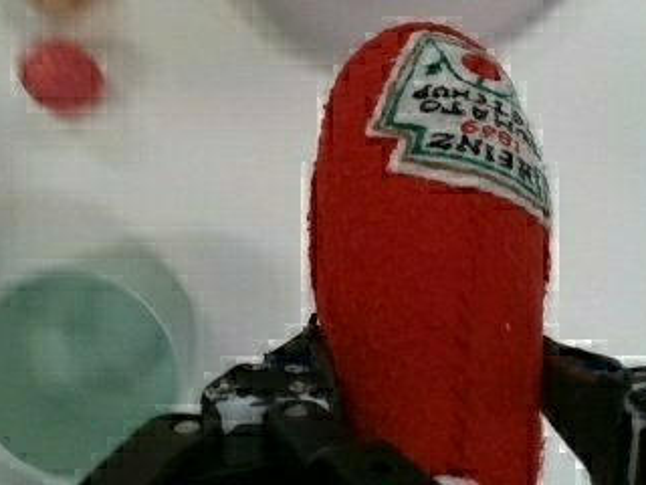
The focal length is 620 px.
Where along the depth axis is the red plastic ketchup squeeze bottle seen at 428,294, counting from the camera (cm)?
Roughly 13.0 cm from the viewpoint.
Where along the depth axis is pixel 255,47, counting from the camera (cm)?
Roughly 39.3 cm from the viewpoint.
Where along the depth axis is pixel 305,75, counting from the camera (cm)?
Roughly 39.5 cm from the viewpoint.
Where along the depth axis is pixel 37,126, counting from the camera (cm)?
Roughly 38.5 cm from the viewpoint.
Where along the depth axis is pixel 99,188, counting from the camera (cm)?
Roughly 38.6 cm from the viewpoint.
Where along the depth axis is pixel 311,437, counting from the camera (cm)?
Roughly 10.0 cm from the viewpoint.
